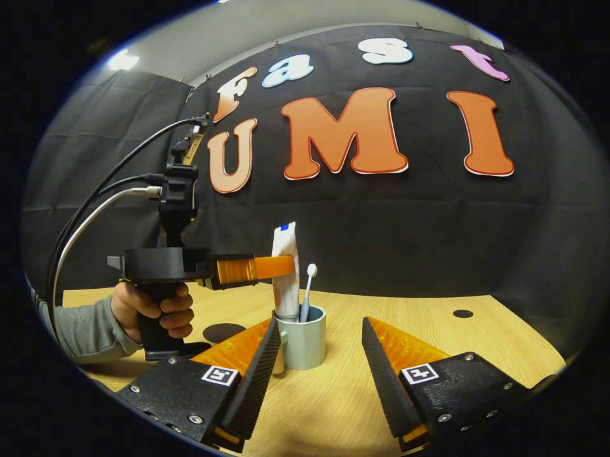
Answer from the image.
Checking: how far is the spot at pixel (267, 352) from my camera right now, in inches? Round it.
Roughly 4 in from the viewpoint.
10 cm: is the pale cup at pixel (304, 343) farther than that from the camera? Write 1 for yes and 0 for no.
1
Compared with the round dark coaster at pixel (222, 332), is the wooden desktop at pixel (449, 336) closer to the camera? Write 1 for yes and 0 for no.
1
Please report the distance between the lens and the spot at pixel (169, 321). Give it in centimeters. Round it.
It's 15 cm away.
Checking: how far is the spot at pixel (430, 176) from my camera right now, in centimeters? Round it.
Roughly 40 cm.
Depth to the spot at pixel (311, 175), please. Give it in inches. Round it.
I'd estimate 21 in.
